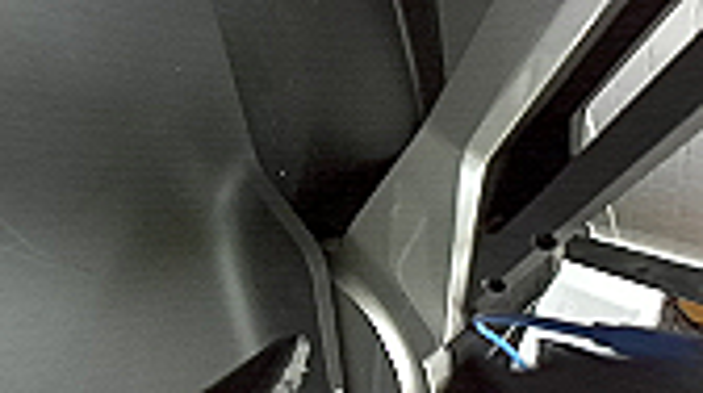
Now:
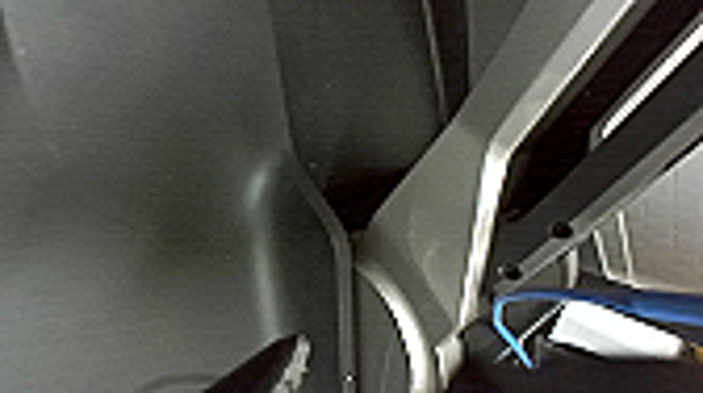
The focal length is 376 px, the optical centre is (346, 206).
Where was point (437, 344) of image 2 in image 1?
[424, 359]
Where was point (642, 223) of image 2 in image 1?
hidden
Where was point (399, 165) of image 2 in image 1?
[378, 157]
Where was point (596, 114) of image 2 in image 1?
[577, 99]
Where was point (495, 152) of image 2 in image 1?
[471, 160]
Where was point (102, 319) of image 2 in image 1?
[60, 371]
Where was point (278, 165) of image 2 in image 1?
[241, 179]
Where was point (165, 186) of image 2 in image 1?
[115, 218]
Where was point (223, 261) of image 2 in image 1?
[191, 289]
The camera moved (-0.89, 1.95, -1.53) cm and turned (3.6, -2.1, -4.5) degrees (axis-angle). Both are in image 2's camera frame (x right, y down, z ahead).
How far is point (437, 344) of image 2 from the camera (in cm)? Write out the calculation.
Match in image 1: (424, 359)
Lens distortion: small
Without the rotation = (424, 359) rotated by (-3.6, 2.1, 4.5) degrees = (427, 395)
Parallax in y = 395 − 344 = 51 px
Pixels from centre = 395 − 206 = 189 px
Depth = (focal length × move down − pixels from centre × move ahead) ÷ parallax = (376 × 1.95 − 189 × (-1.53)) ÷ 51 = (733.2 − (-289.17)) ÷ 51 = 1022.37 ÷ 51 = 20.0 cm
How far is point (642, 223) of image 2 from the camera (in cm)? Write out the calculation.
Match in image 1: hidden, so can't triangulate
Depth by eye ≈ 146.0 cm
